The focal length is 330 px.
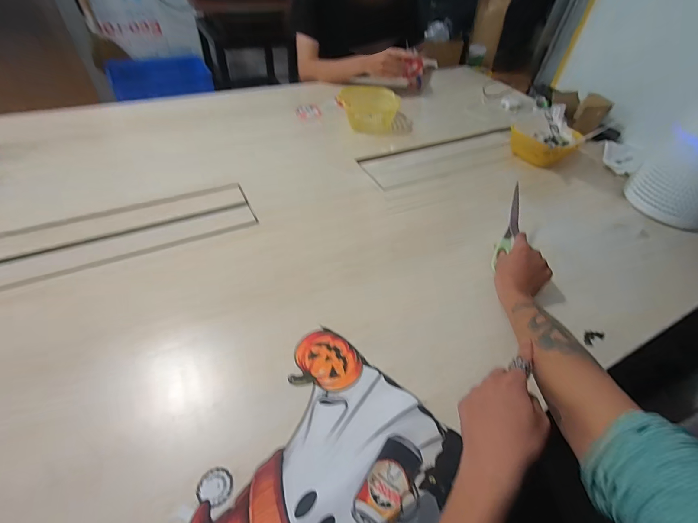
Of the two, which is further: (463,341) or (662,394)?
(662,394)

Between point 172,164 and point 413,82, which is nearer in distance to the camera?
point 172,164

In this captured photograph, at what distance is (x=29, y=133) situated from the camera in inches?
32.63

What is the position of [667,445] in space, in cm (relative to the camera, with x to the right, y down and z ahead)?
(24.0, 13.9, 25.1)

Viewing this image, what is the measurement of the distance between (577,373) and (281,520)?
343 mm

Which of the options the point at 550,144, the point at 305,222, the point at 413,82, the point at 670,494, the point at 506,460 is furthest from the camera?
the point at 413,82

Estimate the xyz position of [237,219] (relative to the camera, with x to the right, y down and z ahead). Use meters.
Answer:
(-0.230, -0.087, 0.690)

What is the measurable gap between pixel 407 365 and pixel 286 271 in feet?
1.03

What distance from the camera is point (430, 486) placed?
385 mm

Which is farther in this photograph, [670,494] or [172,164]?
[172,164]

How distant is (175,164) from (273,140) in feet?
0.98

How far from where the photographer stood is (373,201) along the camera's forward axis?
747 mm

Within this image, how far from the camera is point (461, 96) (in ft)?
3.91

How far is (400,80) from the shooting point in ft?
3.80

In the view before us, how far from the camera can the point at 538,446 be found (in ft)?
1.04

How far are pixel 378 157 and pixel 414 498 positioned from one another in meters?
0.77

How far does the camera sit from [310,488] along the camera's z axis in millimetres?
375

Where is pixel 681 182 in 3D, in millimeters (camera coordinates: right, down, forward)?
(695, -164, 695)

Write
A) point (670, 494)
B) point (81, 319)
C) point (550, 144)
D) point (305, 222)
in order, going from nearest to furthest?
point (670, 494) → point (81, 319) → point (305, 222) → point (550, 144)

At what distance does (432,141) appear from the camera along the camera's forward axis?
3.170 feet

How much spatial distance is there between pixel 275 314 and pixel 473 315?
367mm

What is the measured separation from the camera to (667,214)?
742 millimetres
